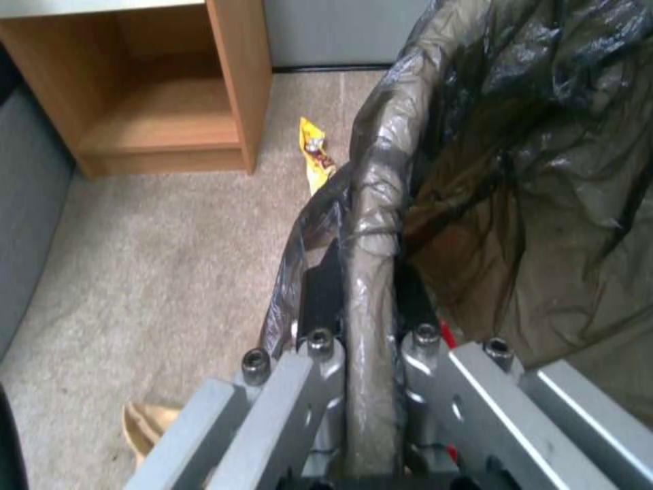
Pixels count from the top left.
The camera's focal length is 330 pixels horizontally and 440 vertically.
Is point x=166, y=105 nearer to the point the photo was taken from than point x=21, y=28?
No.
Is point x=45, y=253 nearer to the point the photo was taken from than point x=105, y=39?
Yes.
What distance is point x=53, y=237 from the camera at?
69 cm.
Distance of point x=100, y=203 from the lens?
74 cm.
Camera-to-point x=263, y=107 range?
80 cm.
